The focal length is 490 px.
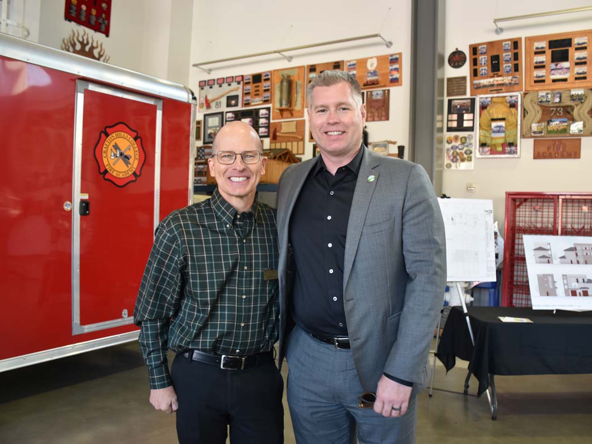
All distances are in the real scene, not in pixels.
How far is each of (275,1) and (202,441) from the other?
7.41m

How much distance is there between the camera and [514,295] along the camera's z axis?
565 cm

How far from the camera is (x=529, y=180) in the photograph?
19.8 feet

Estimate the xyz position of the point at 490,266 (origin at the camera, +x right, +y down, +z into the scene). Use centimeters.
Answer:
(162, 37, 409)

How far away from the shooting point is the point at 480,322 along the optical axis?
3.55 metres

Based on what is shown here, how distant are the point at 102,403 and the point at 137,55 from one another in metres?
6.02

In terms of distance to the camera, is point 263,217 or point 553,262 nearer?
point 263,217

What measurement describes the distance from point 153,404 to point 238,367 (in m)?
0.35

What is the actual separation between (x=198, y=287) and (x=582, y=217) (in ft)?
17.1

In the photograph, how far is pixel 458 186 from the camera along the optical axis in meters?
6.39

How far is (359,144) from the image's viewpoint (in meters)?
1.83

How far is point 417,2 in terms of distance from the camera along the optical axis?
21.2 feet

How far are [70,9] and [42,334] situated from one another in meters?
5.13

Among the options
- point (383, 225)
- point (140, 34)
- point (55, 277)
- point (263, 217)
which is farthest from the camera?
point (140, 34)

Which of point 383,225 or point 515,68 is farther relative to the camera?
point 515,68

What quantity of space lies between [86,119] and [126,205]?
73cm

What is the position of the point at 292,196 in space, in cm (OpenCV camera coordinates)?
(-1, -10, 186)

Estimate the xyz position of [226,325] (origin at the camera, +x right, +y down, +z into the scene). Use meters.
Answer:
(-0.25, 0.36, 1.73)

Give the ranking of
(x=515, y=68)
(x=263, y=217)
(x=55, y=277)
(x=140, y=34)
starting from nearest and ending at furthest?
(x=263, y=217) → (x=55, y=277) → (x=515, y=68) → (x=140, y=34)

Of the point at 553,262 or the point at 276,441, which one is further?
the point at 553,262

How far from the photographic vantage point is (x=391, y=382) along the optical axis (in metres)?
1.58

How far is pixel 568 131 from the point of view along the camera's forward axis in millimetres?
5808

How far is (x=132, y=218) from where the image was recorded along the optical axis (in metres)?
4.05
